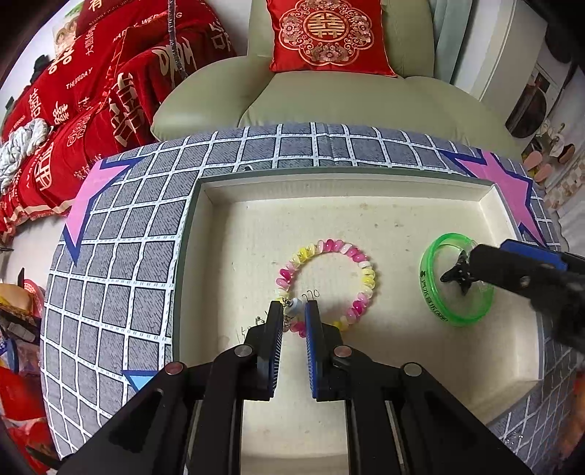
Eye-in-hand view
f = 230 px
Of the point at (257,391) and the point at (330,413), which has the smaller depth?
the point at (257,391)
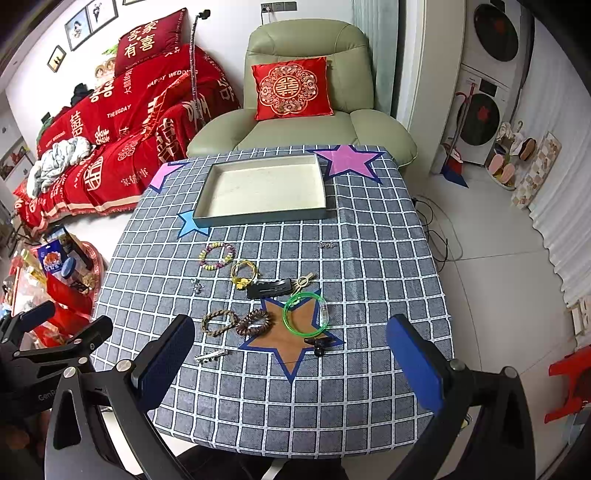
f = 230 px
Of the point at (190,191) and the point at (235,147), which has the smaller depth?
the point at (190,191)
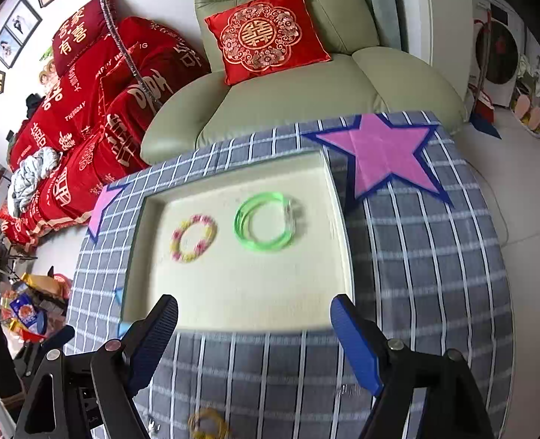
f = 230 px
Of the point at (241,172) and the point at (318,50), which has the smaller depth?
the point at (241,172)
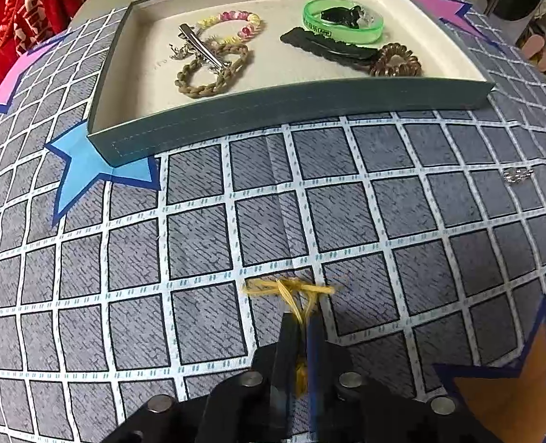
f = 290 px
Of the point at (313,328) and the point at (308,44), which has the smaller depth?
the point at (313,328)
